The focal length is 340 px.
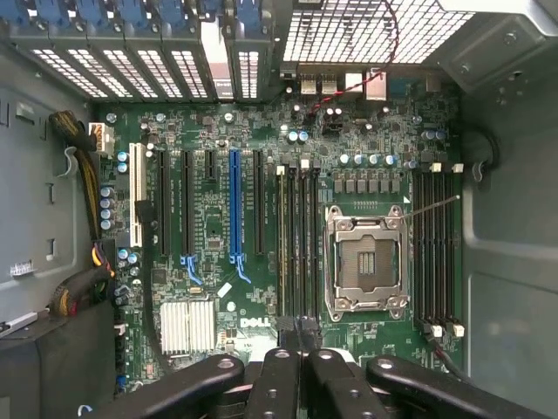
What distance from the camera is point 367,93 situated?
27.9cm

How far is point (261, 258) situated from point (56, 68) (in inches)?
8.00

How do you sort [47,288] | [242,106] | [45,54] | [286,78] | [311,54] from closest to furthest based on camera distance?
1. [45,54]
2. [47,288]
3. [311,54]
4. [286,78]
5. [242,106]

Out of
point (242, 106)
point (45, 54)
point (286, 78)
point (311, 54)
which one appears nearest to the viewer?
point (45, 54)

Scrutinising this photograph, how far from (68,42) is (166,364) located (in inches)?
9.71

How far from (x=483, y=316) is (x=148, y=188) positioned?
0.306 metres

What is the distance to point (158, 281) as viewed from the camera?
0.295 metres

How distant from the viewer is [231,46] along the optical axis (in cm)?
20.0

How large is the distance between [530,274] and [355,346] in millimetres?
149

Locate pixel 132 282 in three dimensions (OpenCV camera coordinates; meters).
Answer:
(-0.125, 0.059, 0.294)

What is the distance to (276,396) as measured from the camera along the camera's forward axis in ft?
0.269

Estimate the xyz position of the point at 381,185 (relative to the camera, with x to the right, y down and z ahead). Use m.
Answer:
(0.091, -0.025, 0.302)

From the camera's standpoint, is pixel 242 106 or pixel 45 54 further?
pixel 242 106

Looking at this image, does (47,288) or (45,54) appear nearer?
(45,54)

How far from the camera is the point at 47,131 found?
0.231m

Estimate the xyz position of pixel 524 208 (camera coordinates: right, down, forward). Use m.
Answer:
(0.180, -0.004, 0.249)

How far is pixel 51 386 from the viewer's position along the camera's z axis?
0.186m

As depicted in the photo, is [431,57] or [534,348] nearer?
[534,348]

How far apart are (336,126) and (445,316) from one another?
19.8 cm

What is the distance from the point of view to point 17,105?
0.201 meters

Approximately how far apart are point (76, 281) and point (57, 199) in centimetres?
6.2

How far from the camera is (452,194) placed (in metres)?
0.311

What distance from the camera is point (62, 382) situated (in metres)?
0.196
